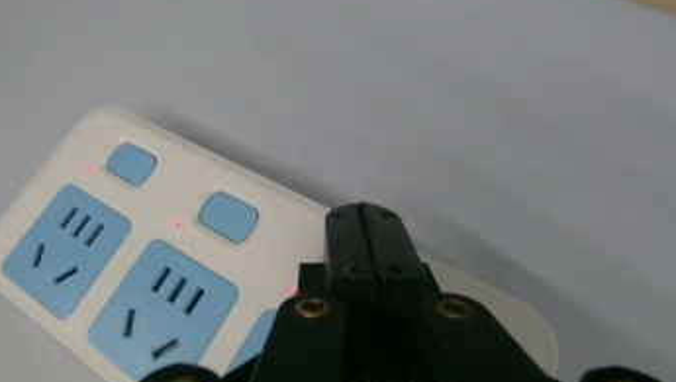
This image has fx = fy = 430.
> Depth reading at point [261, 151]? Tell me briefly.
Close to 16.4 centimetres.
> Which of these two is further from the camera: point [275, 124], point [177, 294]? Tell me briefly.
That's point [275, 124].
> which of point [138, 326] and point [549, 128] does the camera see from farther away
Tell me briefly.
Point [549, 128] is farther.
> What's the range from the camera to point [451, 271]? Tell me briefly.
The camera is 9.0 centimetres from point [451, 271].
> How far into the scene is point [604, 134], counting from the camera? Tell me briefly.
Depth: 14.2 centimetres.
